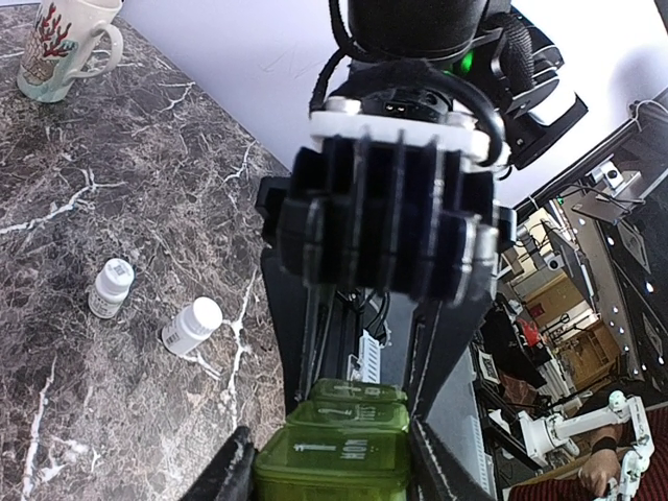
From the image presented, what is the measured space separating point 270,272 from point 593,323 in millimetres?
5245

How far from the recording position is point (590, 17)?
49.9 cm

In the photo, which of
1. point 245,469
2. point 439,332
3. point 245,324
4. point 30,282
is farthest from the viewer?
point 245,324

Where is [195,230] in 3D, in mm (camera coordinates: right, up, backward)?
(-154, 26, -409)

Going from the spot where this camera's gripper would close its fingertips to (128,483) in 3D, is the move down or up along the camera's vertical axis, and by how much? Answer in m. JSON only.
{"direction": "down", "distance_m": 0.113}

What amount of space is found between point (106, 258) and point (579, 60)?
90.1 cm

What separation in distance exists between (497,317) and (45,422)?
3851mm

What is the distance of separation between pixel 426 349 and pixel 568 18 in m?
0.808

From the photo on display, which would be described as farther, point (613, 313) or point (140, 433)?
point (613, 313)

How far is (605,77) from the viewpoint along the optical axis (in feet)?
1.844

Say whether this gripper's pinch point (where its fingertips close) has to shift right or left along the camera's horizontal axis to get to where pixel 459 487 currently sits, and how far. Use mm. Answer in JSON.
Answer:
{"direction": "right", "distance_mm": 25}

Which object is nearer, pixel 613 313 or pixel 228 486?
pixel 228 486

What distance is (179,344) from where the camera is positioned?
285 mm

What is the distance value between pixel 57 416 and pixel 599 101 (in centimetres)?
101.4

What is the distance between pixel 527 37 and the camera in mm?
143

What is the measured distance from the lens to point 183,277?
0.354 meters

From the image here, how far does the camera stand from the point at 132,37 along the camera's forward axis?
53.4 cm

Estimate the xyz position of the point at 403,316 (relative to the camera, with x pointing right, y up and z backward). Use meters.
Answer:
(0.159, -0.131, -0.707)

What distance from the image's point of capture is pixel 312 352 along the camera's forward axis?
13.3 centimetres

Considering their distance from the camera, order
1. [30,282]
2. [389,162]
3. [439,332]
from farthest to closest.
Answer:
[30,282] > [439,332] > [389,162]

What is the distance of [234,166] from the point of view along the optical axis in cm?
56.0

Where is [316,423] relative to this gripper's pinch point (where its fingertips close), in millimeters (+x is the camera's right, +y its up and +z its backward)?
(-5, 2, -7)

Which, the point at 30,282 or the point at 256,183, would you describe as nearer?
the point at 30,282

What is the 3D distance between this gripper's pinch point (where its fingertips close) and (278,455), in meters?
0.017

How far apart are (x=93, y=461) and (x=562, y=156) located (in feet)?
3.080

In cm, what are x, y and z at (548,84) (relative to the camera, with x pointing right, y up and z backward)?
(12.8, 9.6, -16.2)

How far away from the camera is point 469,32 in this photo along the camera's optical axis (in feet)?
0.359
